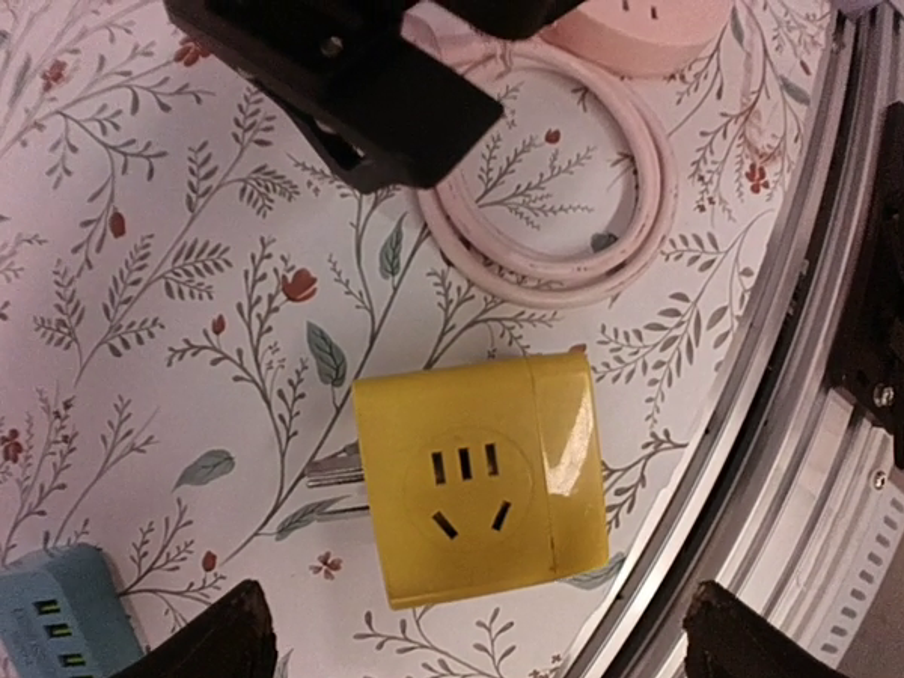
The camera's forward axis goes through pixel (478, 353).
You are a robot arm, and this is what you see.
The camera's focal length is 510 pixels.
> what's the x/y/z offset of the teal power strip from the fingertips in mm? camera axes: x forward, y right, z down
(29, -145, 47)
> How far and in which direction is the yellow cube adapter from the gripper's fingertips? Give it as x, y, z in mm using camera axes x forward, y right, z down.
(26, 1, -26)
